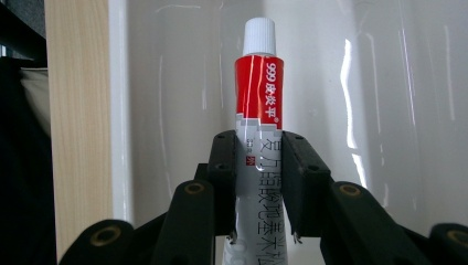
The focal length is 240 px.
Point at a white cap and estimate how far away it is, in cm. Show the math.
Pixel: (258, 38)
Endpoints: (245, 36), (274, 36)
Apparent span = 274 - 245 = 29 px
Actual span: about 1.3 cm
Depth = focal length * actual span / apparent span = 240 * 1.3 / 29 = 10.8 cm
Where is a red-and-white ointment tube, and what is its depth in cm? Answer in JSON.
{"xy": [257, 246], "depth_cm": 9.0}
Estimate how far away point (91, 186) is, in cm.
22.1
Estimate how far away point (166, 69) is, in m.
0.219
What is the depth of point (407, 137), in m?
0.187
